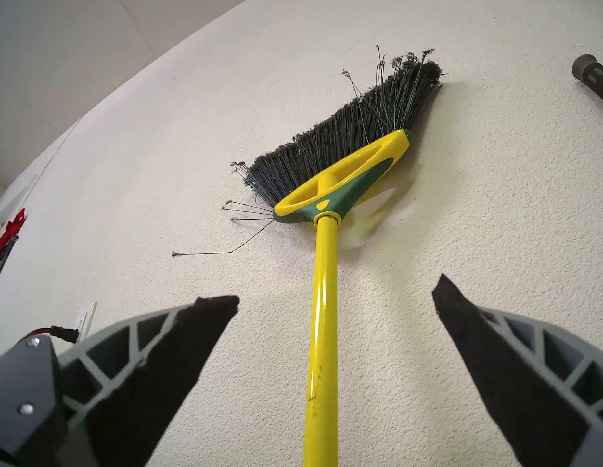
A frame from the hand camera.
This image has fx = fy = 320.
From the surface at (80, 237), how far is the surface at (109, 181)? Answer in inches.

9.4in

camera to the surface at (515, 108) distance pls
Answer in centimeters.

39.9cm

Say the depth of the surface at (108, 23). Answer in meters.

1.895m

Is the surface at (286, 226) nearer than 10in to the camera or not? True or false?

False

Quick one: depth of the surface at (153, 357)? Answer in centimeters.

7.8cm

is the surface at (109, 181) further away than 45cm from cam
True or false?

True

